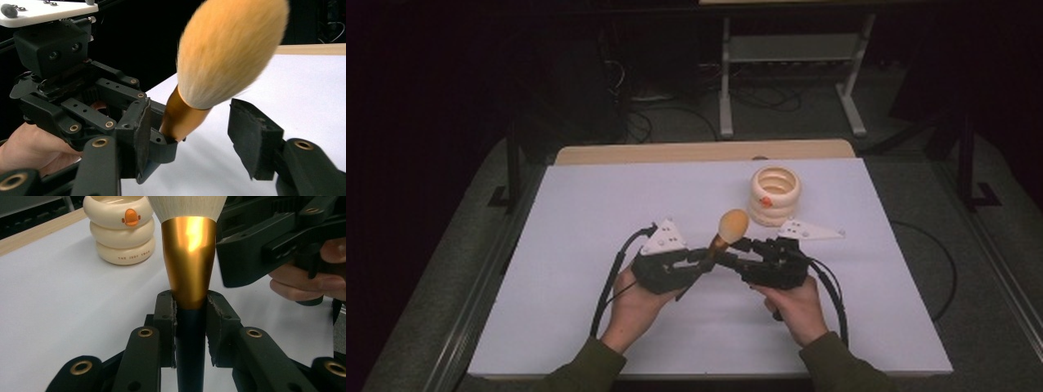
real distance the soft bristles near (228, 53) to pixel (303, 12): 150 centimetres.
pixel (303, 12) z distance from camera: 117 centimetres.
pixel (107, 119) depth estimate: 12 centimetres.
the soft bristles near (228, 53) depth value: 6 centimetres.
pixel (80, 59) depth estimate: 15 centimetres.
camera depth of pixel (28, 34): 12 centimetres.
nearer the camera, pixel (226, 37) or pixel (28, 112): Pixel (226, 37).
